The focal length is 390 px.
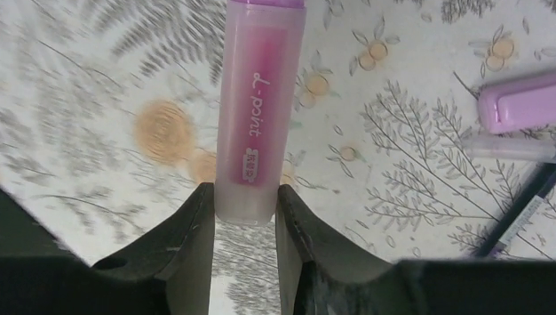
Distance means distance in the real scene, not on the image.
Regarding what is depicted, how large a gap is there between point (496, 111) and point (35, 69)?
0.27 meters

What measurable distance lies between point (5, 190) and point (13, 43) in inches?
4.12

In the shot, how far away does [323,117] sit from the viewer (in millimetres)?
220

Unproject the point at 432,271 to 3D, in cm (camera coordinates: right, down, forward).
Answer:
(1.3, 1.0, 3.5)

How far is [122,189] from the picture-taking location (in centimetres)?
24.7

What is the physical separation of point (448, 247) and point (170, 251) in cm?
18.9

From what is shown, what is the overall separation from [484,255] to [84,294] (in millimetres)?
224

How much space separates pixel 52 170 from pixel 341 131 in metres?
0.19

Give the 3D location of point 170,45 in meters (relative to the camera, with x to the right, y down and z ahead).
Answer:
(-0.065, -0.067, 0.223)

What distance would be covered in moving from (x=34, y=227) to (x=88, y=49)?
13.3 centimetres

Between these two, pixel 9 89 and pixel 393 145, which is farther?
pixel 9 89

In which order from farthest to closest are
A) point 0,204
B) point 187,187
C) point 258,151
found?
point 0,204 > point 187,187 > point 258,151

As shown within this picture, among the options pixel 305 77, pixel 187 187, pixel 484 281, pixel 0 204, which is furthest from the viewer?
pixel 0 204

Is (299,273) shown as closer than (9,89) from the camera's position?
Yes

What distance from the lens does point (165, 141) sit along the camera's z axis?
0.773 ft

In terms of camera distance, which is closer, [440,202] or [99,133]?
[440,202]

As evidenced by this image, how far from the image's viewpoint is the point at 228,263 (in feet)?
0.81

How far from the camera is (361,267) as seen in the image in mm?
74

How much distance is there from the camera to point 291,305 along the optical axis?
90 mm

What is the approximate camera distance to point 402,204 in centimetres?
22.4

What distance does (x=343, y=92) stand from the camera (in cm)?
21.6

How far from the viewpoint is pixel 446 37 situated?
0.667 feet

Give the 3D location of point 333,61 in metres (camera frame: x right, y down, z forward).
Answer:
(0.030, -0.053, 0.213)
